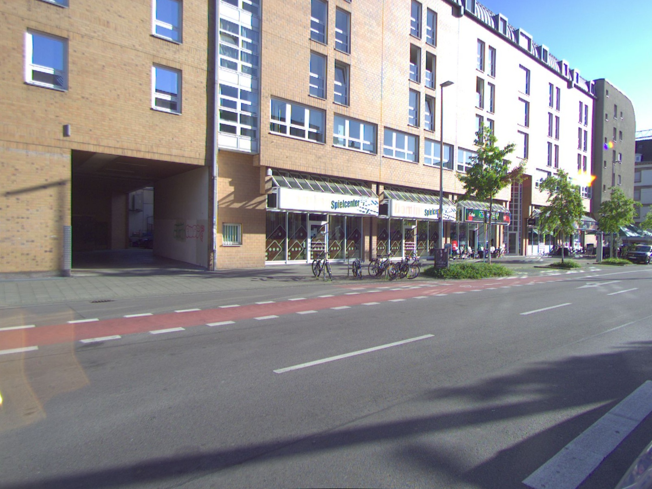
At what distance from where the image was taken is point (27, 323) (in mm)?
7554

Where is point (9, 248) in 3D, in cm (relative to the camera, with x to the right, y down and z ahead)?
(-1020, 11, 1344)

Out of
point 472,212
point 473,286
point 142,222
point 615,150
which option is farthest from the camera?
point 615,150

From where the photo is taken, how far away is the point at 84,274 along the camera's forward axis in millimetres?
14791

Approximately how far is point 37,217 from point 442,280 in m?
14.8

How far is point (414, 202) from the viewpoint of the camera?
25035mm

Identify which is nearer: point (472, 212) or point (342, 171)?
point (342, 171)

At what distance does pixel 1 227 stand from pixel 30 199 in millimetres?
1182

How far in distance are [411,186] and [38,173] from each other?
66.3 feet

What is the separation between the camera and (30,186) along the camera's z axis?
13.7 m

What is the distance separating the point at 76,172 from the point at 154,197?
399 centimetres

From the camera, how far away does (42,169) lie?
547 inches

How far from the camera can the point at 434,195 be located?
27.3 meters

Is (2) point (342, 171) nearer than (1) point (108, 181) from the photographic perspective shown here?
Yes

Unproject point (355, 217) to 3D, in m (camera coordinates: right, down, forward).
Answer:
(1.81, -1.55, 24.05)

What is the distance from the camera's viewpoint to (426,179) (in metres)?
26.5

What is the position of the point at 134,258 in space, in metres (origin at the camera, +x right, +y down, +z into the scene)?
(-9.56, 0.67, 20.63)

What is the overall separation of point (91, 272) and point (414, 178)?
1850 centimetres

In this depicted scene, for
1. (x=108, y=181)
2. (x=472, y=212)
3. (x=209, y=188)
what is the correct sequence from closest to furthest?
(x=209, y=188) < (x=108, y=181) < (x=472, y=212)

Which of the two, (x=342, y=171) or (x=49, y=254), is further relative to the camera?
(x=342, y=171)

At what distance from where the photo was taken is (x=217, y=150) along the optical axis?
1806 cm

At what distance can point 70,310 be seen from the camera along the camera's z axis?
8961 millimetres

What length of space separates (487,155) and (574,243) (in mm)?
32069
